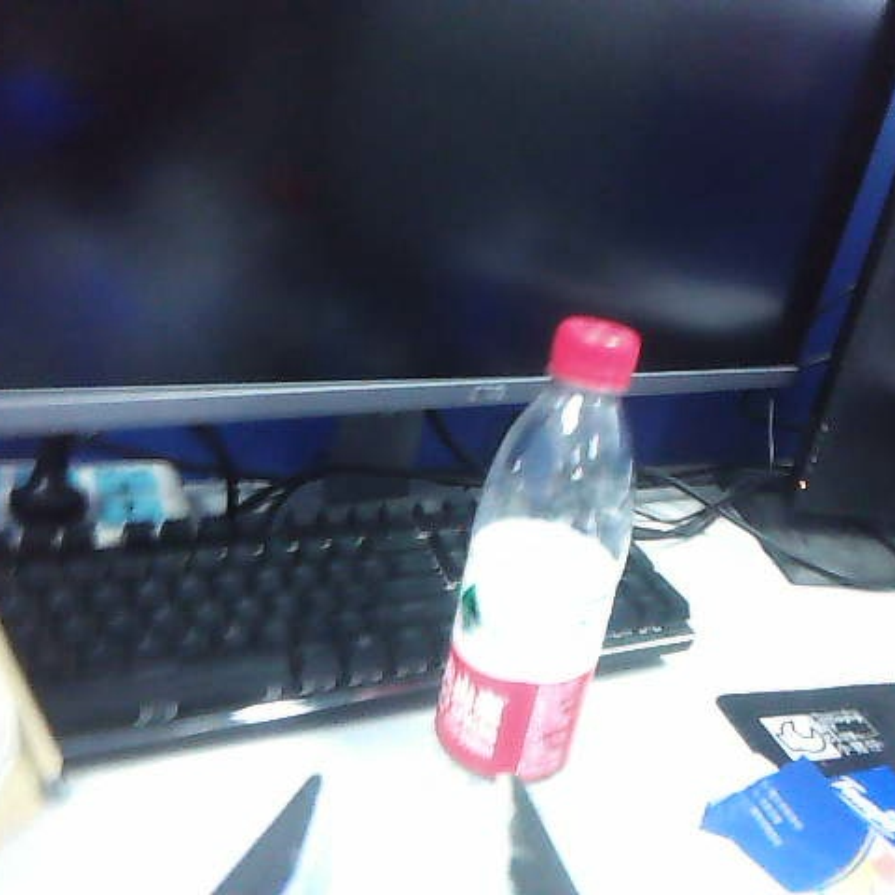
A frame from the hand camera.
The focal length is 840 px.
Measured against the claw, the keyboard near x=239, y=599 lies left.
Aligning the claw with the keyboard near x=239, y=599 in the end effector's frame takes 0.121 m to the left and 0.190 m down.
